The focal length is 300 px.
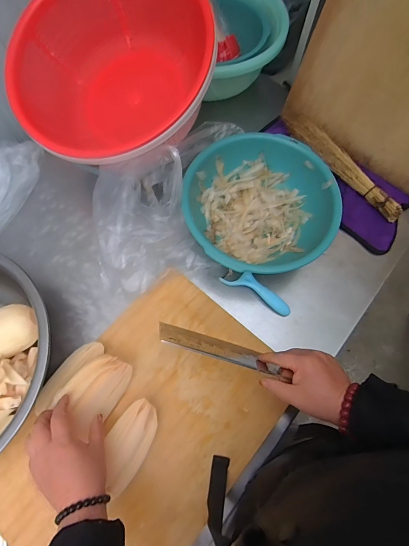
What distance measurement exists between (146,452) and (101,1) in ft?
2.606

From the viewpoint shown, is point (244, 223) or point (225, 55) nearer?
point (244, 223)

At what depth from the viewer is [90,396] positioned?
0.464m

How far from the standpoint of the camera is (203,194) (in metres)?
0.616

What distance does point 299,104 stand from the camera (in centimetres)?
68.7

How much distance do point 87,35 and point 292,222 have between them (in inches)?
21.46

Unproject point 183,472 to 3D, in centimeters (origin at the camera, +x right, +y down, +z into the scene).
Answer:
(-3.3, 31.2, 47.5)

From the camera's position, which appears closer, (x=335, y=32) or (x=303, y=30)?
(x=335, y=32)

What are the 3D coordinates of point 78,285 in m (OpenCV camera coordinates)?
(-0.246, 0.025, 0.593)

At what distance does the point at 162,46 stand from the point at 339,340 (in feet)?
2.208

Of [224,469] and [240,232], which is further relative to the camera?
[240,232]

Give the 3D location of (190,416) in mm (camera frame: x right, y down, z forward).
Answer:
(-24, 238, 502)

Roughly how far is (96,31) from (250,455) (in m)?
0.823

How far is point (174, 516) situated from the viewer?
459mm

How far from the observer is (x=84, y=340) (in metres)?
0.558

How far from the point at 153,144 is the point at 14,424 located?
0.452 m

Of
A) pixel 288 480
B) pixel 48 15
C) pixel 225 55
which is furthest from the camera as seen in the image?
pixel 225 55

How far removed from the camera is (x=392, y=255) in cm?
62.1

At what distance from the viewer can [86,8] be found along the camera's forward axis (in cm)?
56.5

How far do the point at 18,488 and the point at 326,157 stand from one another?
0.828 m

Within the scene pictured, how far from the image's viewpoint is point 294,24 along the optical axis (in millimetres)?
833

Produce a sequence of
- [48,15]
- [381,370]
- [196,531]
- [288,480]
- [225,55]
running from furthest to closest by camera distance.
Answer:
[381,370] → [225,55] → [48,15] → [196,531] → [288,480]

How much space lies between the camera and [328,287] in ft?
2.011
